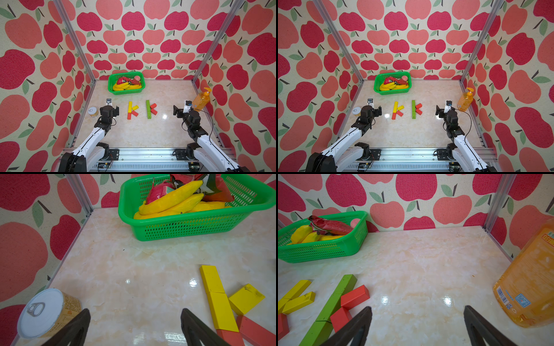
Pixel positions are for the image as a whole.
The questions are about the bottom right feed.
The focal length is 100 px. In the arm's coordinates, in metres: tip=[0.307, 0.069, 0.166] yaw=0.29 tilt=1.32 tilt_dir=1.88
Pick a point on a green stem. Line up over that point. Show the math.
Green stem: at (333, 302)
Where the gripper would land: (423, 345)
Offset right in the picture ≈ -0.230 m
Offset up in the picture ≈ 0.077 m
Picture right, in the arm's axes = (cos(yaw), sin(yaw)) = (cos(0.29), sin(0.29)) = (0.958, 0.286)
Picture up, in the arm's axes = (-sin(yaw), cos(yaw)) = (-0.286, 0.958)
Move = offset right · picture right + offset up · picture up = -0.230 · (0.958, 0.286) + 0.077 · (-0.286, 0.958) = (-0.242, 0.008) m
New position = tip + move = (0.307, 0.069) + (-0.242, 0.008) = (0.065, 0.077) m
Distance to move = √((-0.242)² + 0.008²) = 0.242 m
Already lined up (within 0.02 m)? 0.242 ≥ 0.02, so no
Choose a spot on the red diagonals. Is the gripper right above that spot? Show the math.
Red diagonals: at (354, 295)
Where the gripper would land: (423, 345)
Offset right in the picture ≈ -0.178 m
Offset up in the picture ≈ 0.093 m
Picture right, in the arm's axes = (cos(yaw), sin(yaw)) = (cos(0.29), sin(0.29)) = (0.958, 0.286)
Picture up, in the arm's axes = (-sin(yaw), cos(yaw)) = (-0.286, 0.958)
Move = offset right · picture right + offset up · picture up = -0.178 · (0.958, 0.286) + 0.093 · (-0.286, 0.958) = (-0.197, 0.038) m
New position = tip + move = (0.307, 0.069) + (-0.197, 0.038) = (0.110, 0.107) m
Distance to move = √((-0.197)² + 0.038²) = 0.201 m
Lined up (within 0.02 m)? 0.201 ≥ 0.02, so no
